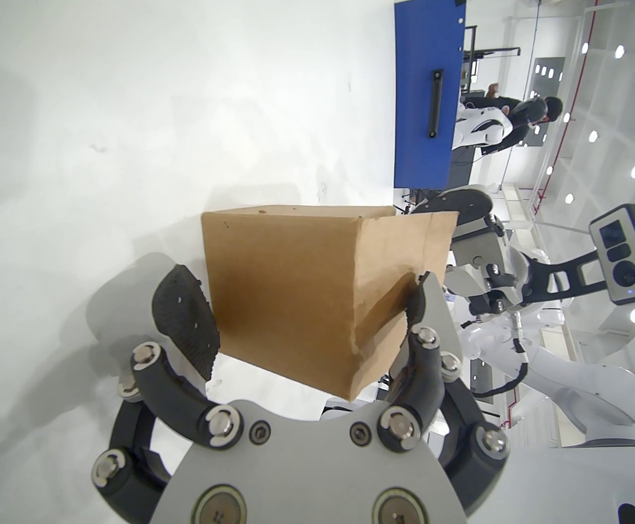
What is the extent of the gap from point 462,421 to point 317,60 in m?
0.256

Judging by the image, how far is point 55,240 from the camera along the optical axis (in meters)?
0.068

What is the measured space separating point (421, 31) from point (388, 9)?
6.10 inches

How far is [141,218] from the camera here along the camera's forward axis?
9.1 cm

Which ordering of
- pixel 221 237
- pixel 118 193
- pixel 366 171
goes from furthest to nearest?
pixel 366 171 → pixel 221 237 → pixel 118 193

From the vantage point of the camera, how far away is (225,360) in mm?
146

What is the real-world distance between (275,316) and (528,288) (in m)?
0.263

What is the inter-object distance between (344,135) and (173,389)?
0.933ft

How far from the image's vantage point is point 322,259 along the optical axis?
0.088 m

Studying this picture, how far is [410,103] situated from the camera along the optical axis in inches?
21.09

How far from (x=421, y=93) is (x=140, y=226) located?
65.3 centimetres

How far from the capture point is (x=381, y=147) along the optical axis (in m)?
0.433

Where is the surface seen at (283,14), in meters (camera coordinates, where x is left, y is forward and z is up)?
(0.017, 0.145, 0.167)

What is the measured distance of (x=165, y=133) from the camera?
94 mm

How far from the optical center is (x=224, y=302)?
123 mm

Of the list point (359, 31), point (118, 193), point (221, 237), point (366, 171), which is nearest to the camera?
point (118, 193)

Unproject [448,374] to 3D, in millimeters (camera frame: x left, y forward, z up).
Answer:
(-47, 78, -36)

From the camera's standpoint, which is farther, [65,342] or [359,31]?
[359,31]

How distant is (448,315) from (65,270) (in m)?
0.140

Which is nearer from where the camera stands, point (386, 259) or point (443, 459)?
point (443, 459)

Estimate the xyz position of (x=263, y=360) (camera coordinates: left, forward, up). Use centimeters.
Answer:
(2.3, 11.9, -4.6)

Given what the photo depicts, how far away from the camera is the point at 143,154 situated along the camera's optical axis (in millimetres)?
88
